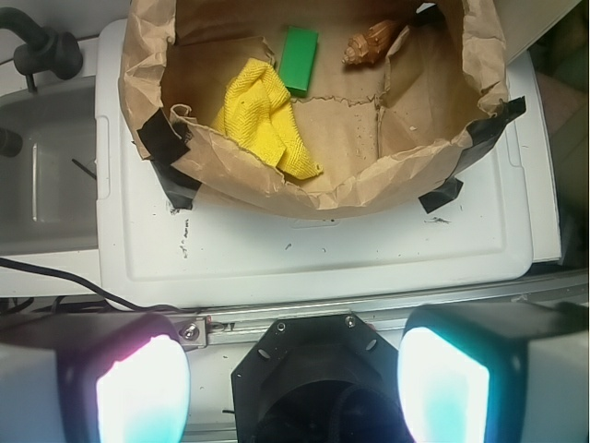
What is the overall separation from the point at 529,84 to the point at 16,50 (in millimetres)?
522

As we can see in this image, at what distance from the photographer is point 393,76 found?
0.273m

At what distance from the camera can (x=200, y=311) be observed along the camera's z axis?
11.06 inches

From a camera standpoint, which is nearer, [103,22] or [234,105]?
[234,105]

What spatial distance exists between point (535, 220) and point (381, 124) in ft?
0.581

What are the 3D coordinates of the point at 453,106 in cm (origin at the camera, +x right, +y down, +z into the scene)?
(14.9, -10.3, 25.4)

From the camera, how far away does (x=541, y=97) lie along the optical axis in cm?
28.4

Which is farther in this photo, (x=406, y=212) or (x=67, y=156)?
(x=67, y=156)

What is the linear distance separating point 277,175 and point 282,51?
0.192m

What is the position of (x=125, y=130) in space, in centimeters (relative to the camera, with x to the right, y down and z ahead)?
(-15.1, -9.3, 29.0)

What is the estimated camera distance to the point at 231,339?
0.279 metres

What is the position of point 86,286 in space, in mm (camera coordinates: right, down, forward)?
(-188, 58, 285)

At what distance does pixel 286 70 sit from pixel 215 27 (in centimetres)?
8.4

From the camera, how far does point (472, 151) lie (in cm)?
17.1

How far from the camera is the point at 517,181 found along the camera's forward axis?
27.8 cm

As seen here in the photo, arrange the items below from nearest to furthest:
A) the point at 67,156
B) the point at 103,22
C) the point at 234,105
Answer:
1. the point at 234,105
2. the point at 103,22
3. the point at 67,156

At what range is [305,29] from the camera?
0.915 ft

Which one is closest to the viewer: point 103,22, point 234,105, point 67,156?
point 234,105

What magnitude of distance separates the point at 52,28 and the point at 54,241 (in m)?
0.225

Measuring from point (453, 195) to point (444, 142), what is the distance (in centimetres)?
13.2

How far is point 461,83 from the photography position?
23.5cm

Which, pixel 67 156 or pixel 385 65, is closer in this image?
pixel 385 65

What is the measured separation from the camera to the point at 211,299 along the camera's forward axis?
0.919 ft
